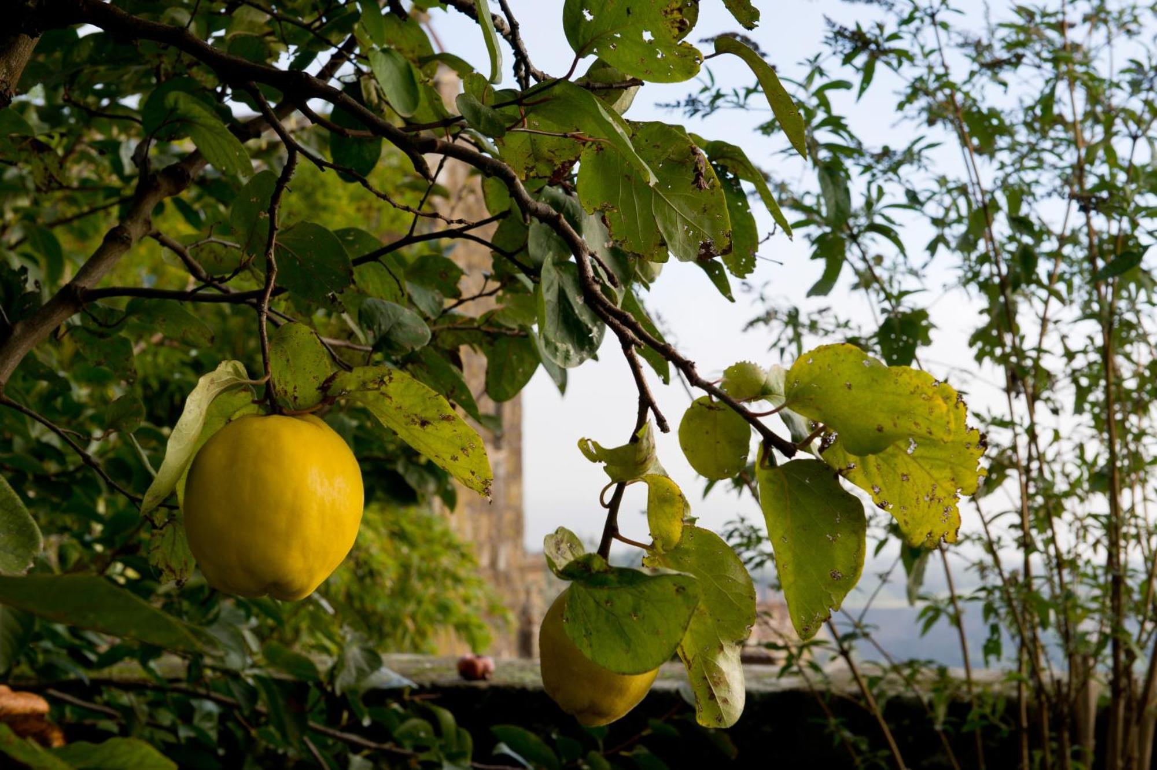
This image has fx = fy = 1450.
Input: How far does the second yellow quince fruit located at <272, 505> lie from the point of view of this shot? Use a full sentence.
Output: Relative to the camera, the second yellow quince fruit located at <272, 505> sits at a depth of 64.9 cm.
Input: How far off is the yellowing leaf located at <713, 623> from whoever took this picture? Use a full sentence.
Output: The depth of the yellowing leaf located at <713, 623> is 68.9 cm.
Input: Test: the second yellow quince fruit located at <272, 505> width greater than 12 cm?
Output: No
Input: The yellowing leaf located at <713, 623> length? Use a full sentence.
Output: The real-world length of the yellowing leaf located at <713, 623> comes to approximately 9.4 cm.
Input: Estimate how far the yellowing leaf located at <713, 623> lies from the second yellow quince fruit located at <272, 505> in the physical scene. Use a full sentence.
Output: The distance separating the second yellow quince fruit located at <272, 505> and the yellowing leaf located at <713, 623> is roughly 21.3 cm.
